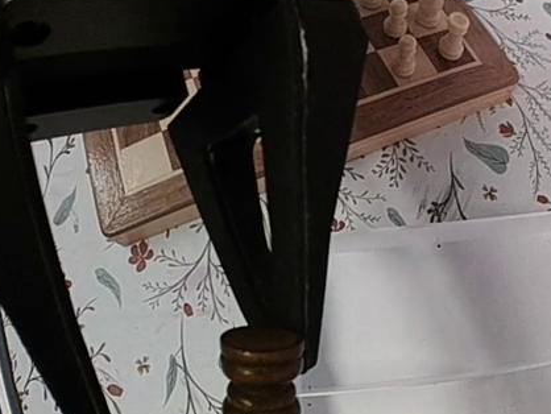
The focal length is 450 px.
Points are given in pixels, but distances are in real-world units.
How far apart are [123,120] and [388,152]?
0.199 meters

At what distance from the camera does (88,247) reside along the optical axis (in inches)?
11.17

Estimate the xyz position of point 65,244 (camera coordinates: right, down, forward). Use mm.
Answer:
(-145, 25, 287)

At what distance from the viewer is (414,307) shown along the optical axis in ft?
0.800

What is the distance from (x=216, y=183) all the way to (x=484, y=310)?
7.62 inches

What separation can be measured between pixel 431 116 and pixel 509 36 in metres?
0.119

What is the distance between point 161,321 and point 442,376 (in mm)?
169

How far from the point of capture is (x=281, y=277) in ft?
0.312

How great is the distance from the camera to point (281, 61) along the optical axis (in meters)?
0.083

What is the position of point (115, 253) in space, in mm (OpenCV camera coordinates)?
(-104, 30, 280)

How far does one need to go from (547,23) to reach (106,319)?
39.7 cm

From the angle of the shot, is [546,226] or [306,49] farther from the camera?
[546,226]

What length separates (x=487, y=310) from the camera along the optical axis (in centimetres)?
23.7

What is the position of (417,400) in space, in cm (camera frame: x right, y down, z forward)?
(8.0, 10.6, 22.6)

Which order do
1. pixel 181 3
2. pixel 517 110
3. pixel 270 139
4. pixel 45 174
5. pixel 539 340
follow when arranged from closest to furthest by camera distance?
pixel 181 3, pixel 270 139, pixel 539 340, pixel 517 110, pixel 45 174

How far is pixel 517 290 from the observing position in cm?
23.8

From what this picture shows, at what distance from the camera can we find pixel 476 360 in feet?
0.749

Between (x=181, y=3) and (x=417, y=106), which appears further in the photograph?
(x=417, y=106)

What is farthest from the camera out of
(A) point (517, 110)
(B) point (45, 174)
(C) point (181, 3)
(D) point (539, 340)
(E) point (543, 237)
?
(B) point (45, 174)

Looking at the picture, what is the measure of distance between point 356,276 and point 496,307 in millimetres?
86

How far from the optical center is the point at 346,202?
0.889ft

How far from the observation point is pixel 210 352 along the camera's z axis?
0.825ft

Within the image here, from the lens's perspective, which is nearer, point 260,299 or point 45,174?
point 260,299
